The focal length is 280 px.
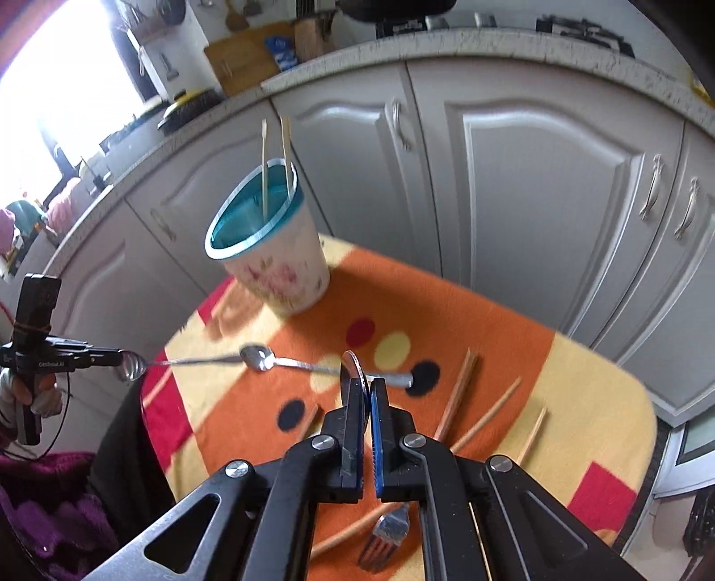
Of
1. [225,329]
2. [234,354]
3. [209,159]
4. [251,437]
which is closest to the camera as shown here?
[251,437]

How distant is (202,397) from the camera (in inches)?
11.37

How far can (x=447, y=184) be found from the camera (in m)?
0.480

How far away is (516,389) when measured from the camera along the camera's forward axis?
20.0 centimetres

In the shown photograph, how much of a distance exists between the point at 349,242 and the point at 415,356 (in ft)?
2.513

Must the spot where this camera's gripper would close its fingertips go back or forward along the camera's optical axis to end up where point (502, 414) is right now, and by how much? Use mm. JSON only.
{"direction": "forward", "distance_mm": 64}

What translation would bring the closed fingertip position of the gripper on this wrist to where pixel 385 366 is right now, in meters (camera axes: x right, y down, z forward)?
(0.023, 0.009, 0.121)

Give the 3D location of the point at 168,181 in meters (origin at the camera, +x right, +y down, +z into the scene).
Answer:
(-0.467, -0.331, 0.491)

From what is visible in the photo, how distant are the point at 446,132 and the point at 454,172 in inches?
3.28

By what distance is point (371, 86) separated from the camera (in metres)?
0.382

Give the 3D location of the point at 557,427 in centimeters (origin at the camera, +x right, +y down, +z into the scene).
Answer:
(16.1, 9.0, 16.9)

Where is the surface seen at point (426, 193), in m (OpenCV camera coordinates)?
(0.144, -0.265, 0.537)

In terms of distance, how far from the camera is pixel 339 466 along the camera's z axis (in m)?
0.074

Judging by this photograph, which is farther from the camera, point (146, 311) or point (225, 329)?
point (146, 311)

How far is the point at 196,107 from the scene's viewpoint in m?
0.610

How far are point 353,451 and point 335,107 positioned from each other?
64.7 cm

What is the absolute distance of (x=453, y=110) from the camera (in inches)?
13.25

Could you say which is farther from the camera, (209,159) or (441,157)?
(209,159)

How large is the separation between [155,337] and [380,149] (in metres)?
0.773

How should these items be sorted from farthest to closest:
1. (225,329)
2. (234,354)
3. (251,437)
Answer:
(225,329) > (234,354) > (251,437)

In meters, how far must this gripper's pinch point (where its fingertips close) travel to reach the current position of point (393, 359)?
0.126

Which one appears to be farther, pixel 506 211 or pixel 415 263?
pixel 415 263

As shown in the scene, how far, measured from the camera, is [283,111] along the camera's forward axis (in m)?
0.574

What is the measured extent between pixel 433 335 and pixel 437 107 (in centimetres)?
38.5

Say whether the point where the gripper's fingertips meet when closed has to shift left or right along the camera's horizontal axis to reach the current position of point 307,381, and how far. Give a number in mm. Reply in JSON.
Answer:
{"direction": "left", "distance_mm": 53}

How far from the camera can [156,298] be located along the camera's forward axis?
60.2cm

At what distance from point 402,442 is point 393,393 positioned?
0.156m
